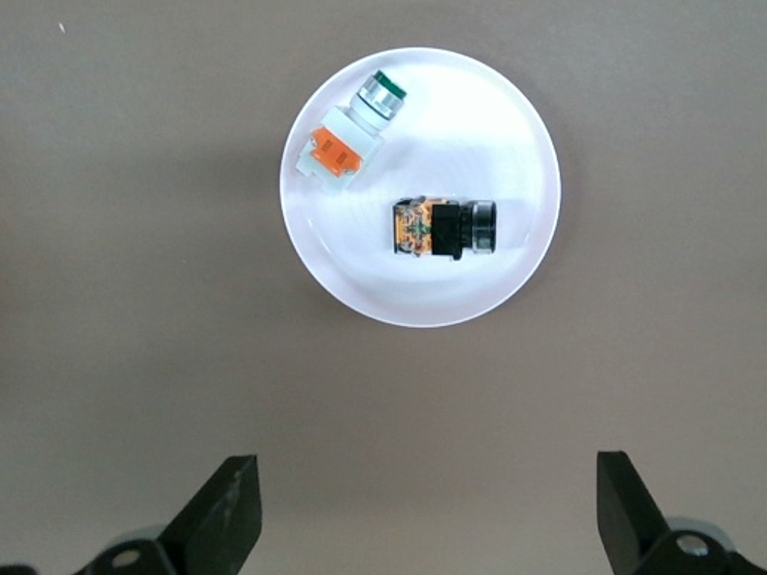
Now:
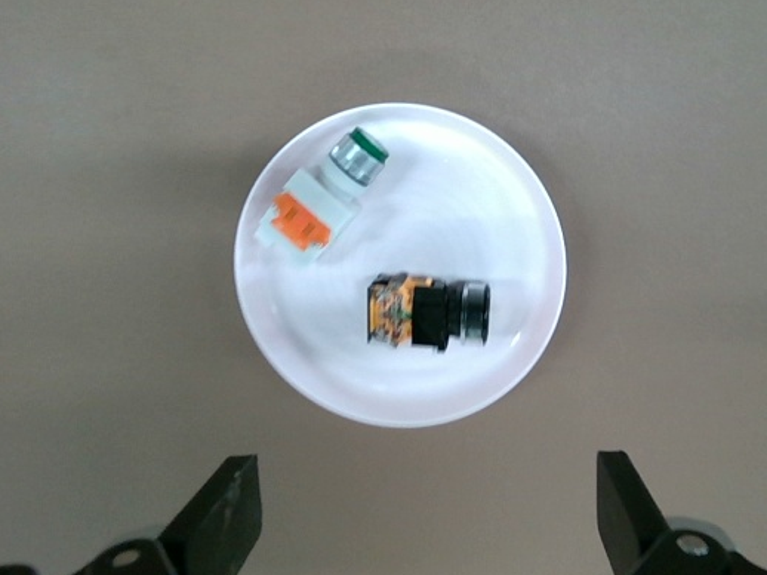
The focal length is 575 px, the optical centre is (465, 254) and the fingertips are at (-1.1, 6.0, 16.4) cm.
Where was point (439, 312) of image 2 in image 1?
[454, 226]
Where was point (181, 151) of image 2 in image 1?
[230, 98]
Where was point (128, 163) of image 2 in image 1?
[185, 110]
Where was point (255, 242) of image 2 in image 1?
[296, 172]
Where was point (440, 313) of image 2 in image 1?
[454, 226]
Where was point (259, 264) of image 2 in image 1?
[300, 192]
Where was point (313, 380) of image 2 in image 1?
[347, 291]
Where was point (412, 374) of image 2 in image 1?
[432, 281]
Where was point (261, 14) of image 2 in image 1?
out of view
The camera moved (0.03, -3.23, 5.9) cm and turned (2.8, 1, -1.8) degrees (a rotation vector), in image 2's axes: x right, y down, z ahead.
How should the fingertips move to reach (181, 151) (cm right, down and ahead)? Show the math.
Match in image 1: (230, 98)
Lens distortion: small
Corrected for the turn = (230, 98) rotated by (-2.8, -1, 1.8) degrees = (226, 119)
Disparity in x = 226 - 181 = 45 px
Pixels from centre = 226 - 465 = -239 px
Depth = (focal length * move right - pixels from centre * move ahead) / disparity = (575 * 0.03 - (-239) * 5.9) / 45 = (17.25 - (-1410.1)) / 45 = 1427.35 / 45 = 31.7 cm
Right of the camera = (x - centre x) * depth / focal length = (181 - 465) * 31.7 / 575 = -15.7 cm
Down from the camera = (y - centre y) * depth / focal length = (151 - 254) * 31.7 / 575 = -5.7 cm
Offset = (right, down, depth) - fingertips = (-15.7, -5.7, 31.7) - (-1.1, 6.0, 16.4) = (-14.6, -11.7, 15.3) cm
Between the fingers? no
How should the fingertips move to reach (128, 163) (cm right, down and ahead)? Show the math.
Match in image 1: (185, 110)
Lens distortion: small
Corrected for the turn = (185, 110) rotated by (-2.8, -1, 1.8) degrees = (180, 130)
Disparity in x = 180 - 128 = 52 px
Pixels from centre = 180 - 465 = -285 px
Depth = (focal length * move right - pixels from centre * move ahead) / disparity = (575 * 0.03 - (-285) * 5.9) / 52 = (17.25 - (-1681.5)) / 52 = 1698.75 / 52 = 32.7 cm
Right of the camera ~ -19.4 cm
Down from the camera ~ -5.2 cm
Offset = (right, down, depth) - fingertips = (-19.4, -5.2, 32.7) - (-1.1, 6.0, 16.4) = (-18.3, -11.2, 16.3) cm
Between the fingers? no
